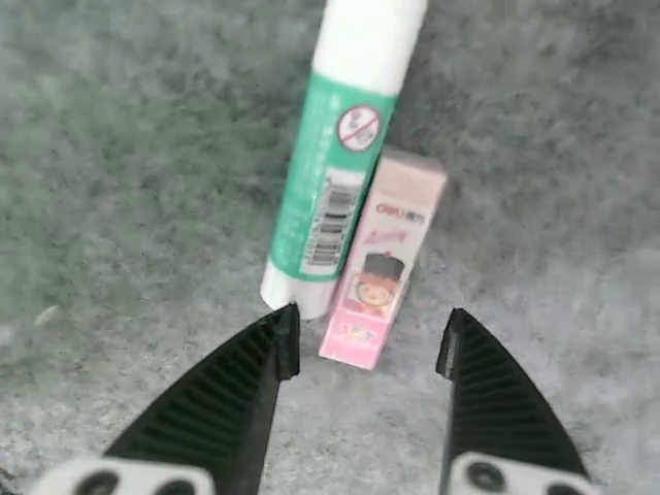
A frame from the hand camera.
The small pink box at <384, 272> is how far from the camera?

4.8 inches

Of the surface at <243, 422> and the surface at <195, 65>, which is a longer way from the camera?

the surface at <195, 65>

Estimate how far from the lens the surface at <585, 327> is.

5.5 inches

Tell me how far into the scene the glue stick at <340, 155> sits, measured from the camera.

4.1 inches

distance camera the surface at <390, 405>

6.3 inches

Which of these two is further from the camera: the surface at <132, 93>, the surface at <474, 400>?

the surface at <132, 93>

